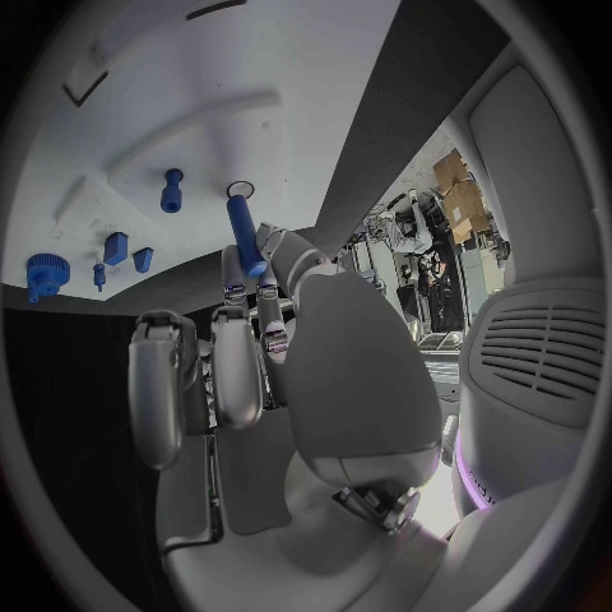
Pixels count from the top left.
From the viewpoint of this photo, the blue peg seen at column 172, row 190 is 7.5cm away.
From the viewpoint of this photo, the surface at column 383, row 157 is 12.9cm away.
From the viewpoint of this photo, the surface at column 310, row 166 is 12.3cm away.
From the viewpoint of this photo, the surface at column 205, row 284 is 33.9cm away.
